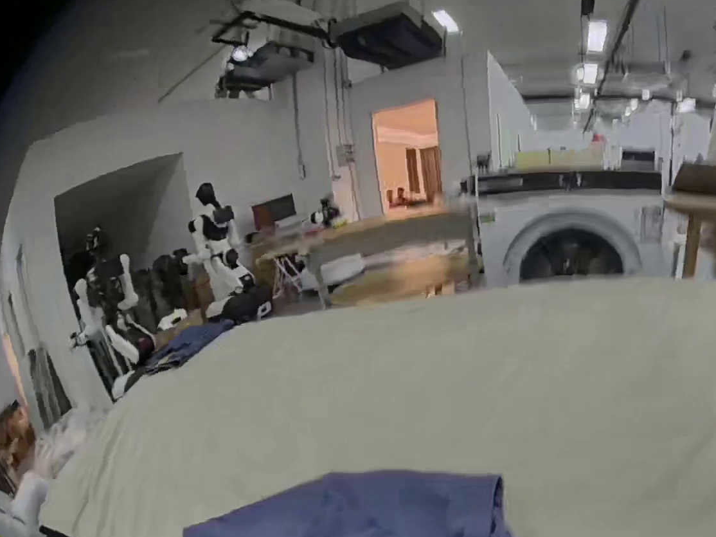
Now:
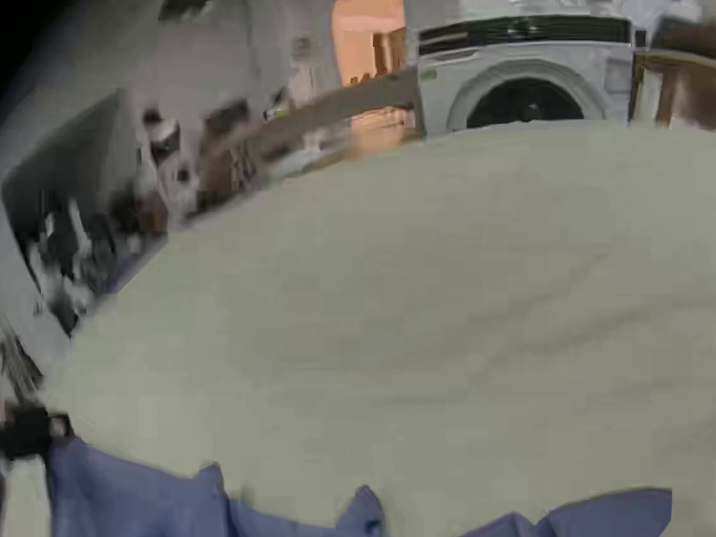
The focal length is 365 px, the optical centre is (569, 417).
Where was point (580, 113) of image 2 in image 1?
[619, 260]
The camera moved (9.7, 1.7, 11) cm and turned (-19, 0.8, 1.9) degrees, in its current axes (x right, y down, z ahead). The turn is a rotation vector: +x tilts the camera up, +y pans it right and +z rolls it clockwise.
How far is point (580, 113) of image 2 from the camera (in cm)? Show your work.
Same point in image 1: (619, 260)
Lens distortion: too large to triangulate
Depth by eye ≈ 81.4 cm
